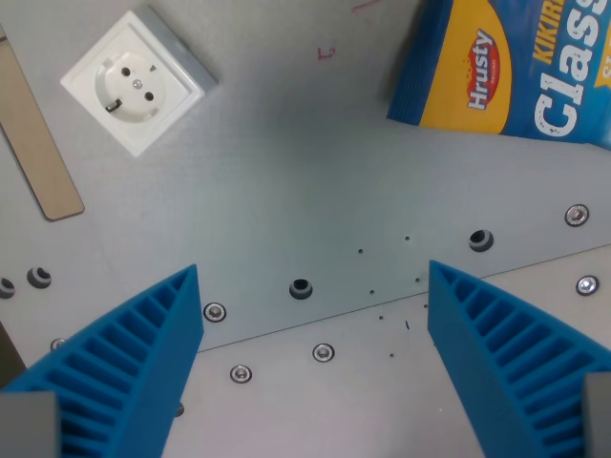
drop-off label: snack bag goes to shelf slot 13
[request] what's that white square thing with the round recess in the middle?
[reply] it's a white wall power socket.
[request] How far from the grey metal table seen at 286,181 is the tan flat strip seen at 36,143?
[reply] 0.175 metres
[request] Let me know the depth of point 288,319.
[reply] 0.469 metres
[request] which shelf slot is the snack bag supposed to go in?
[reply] slot 13
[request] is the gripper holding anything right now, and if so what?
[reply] no, nothing
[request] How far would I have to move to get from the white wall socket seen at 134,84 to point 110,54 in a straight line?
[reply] 0.021 metres
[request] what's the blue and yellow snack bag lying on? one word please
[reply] table
